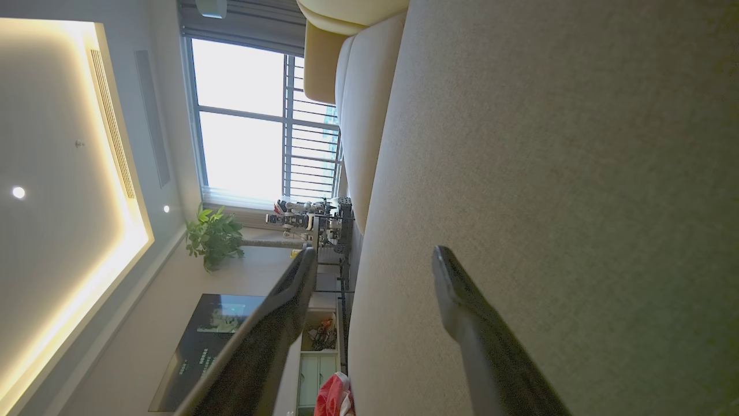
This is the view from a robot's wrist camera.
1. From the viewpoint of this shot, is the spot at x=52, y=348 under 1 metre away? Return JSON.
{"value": false}
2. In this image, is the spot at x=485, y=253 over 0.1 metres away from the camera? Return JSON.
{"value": true}
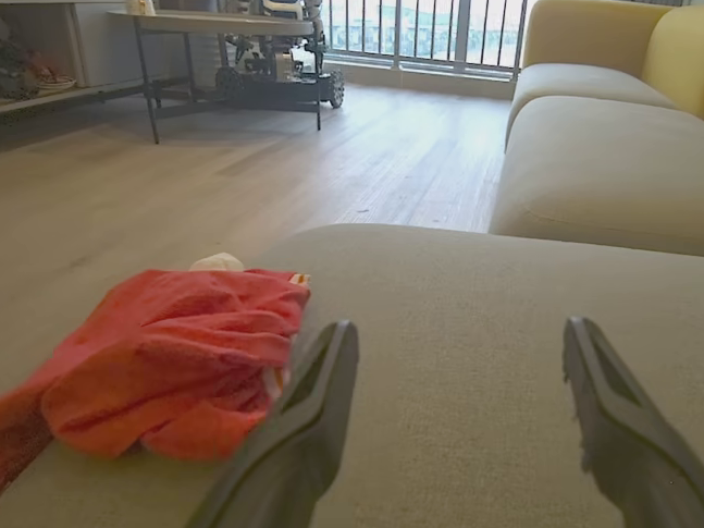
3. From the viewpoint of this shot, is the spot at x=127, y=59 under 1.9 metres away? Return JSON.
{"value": false}
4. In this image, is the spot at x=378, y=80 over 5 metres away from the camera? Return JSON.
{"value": false}
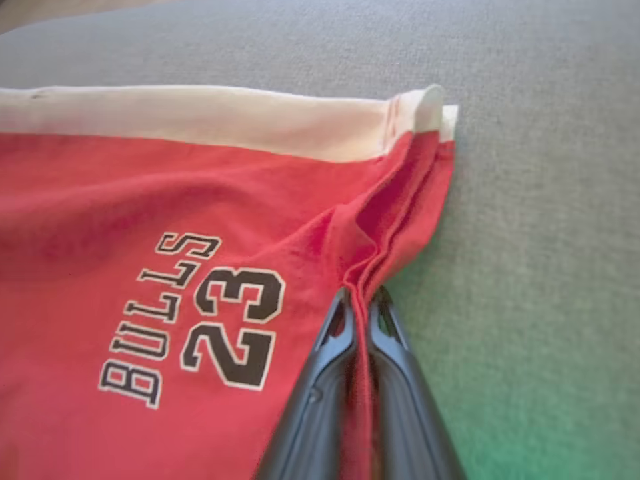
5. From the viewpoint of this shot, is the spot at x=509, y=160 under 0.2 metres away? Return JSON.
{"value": true}
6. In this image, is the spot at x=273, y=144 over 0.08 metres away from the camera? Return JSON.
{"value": true}
